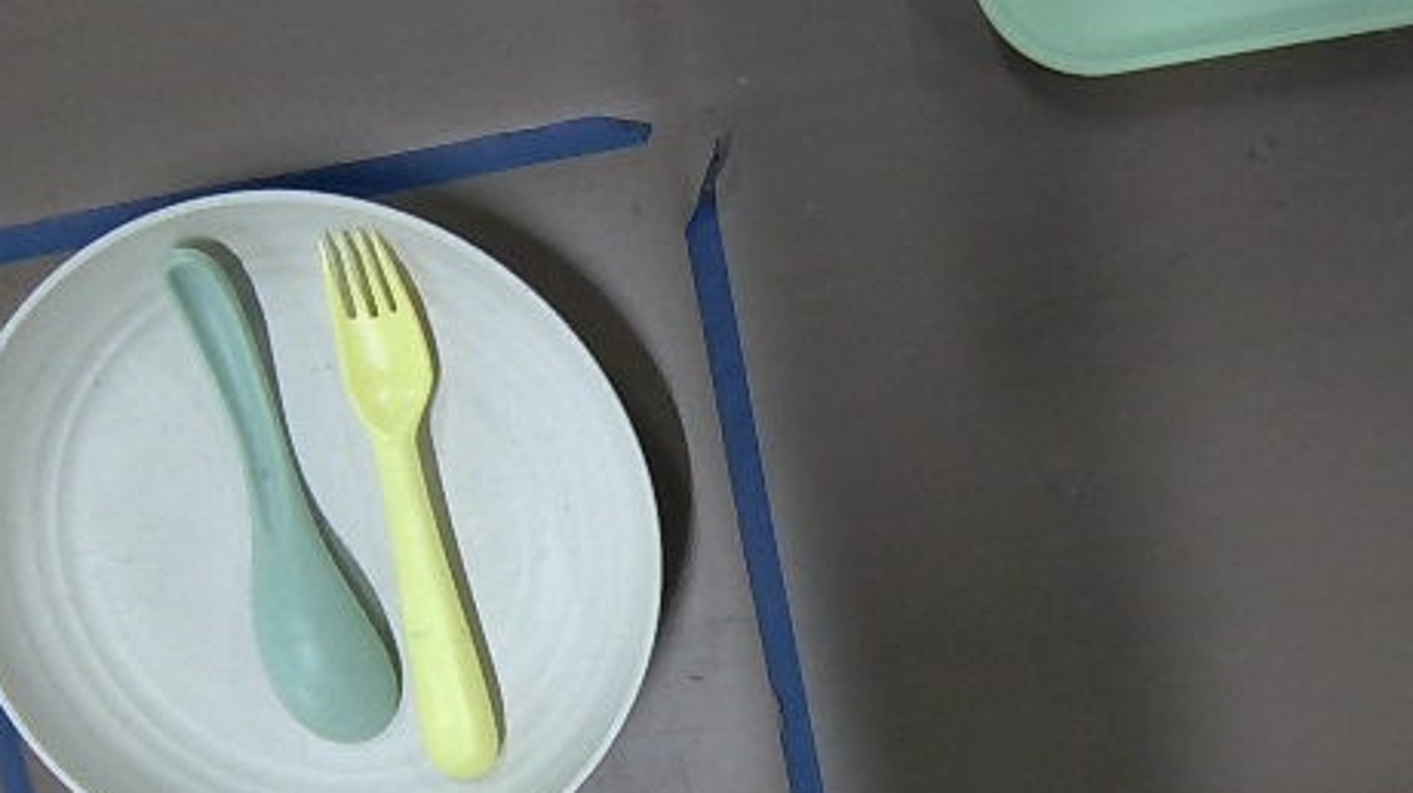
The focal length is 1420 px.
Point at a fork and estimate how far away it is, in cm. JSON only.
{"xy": [413, 502], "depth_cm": 41.5}
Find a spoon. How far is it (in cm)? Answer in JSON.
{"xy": [290, 551], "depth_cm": 42.0}
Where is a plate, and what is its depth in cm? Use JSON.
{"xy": [93, 551], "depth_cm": 42.7}
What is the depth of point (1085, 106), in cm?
40.2
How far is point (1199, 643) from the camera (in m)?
0.433
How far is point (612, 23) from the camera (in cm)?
39.9
